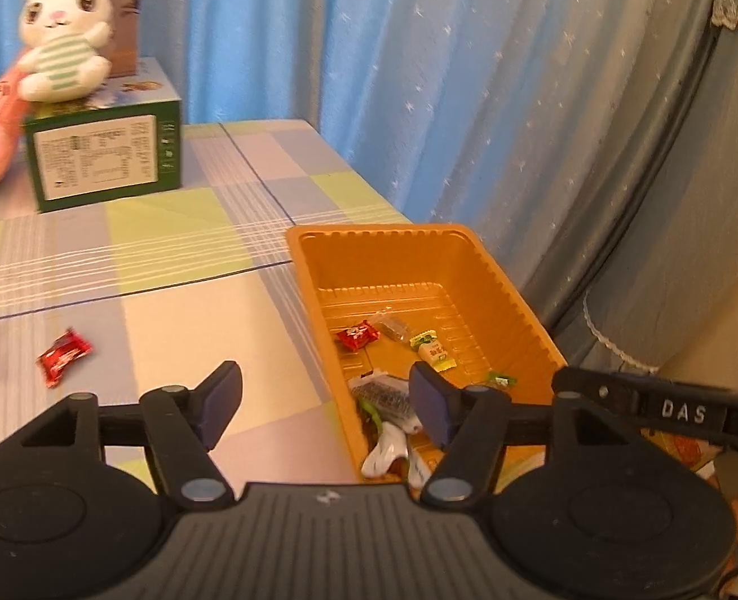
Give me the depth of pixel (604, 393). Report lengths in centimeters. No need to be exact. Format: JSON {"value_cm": 21}
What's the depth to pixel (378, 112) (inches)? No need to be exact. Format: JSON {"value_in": 34}
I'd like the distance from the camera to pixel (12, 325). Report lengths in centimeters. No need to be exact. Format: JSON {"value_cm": 30}
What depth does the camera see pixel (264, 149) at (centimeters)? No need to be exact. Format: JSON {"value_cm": 64}
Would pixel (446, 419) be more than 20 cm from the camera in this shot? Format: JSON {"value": false}
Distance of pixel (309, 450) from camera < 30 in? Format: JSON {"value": true}
